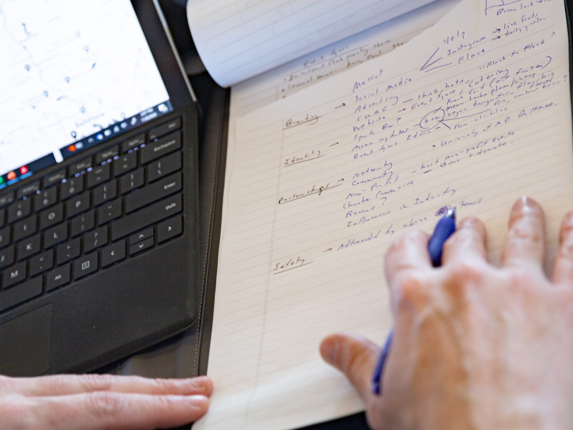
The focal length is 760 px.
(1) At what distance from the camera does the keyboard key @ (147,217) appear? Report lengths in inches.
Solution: 18.7
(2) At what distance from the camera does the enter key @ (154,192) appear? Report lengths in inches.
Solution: 19.0
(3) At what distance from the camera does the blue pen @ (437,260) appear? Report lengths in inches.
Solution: 14.5
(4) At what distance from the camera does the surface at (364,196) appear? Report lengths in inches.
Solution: 17.0
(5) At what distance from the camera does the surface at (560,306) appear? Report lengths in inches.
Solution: 13.0
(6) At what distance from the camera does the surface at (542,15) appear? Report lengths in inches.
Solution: 17.3
